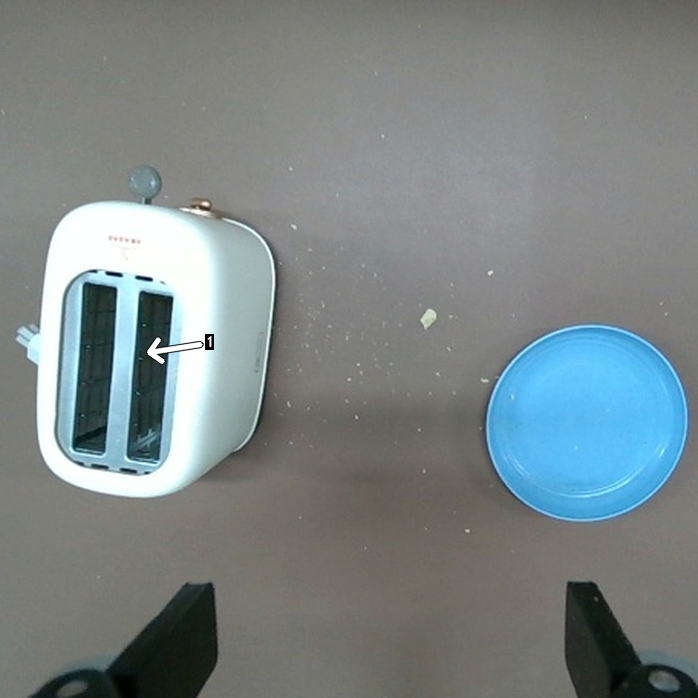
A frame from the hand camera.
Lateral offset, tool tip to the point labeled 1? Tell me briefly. Roughly 21.2 cm left.
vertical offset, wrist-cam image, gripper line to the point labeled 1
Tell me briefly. Go 5.0 cm up.
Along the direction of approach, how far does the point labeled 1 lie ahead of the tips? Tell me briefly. About 30.5 cm, forward only.
